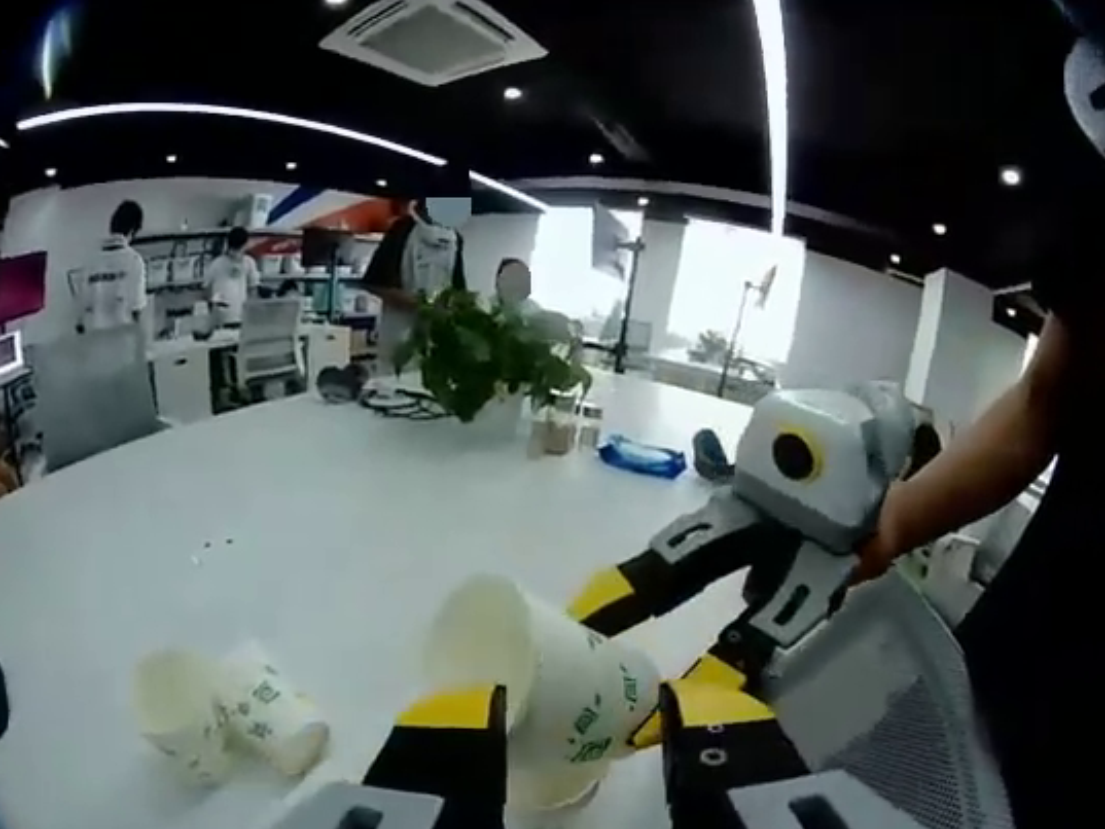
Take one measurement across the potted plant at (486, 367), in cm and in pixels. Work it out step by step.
True span ≈ 23.1 cm
Edges: (456, 414), (521, 317)
Apparent span = sqrt((521 - 456)^2 + (414 - 317)^2) = 117 px
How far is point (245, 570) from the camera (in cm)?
38.1
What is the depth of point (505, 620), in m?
0.131
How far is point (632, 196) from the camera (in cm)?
503.6
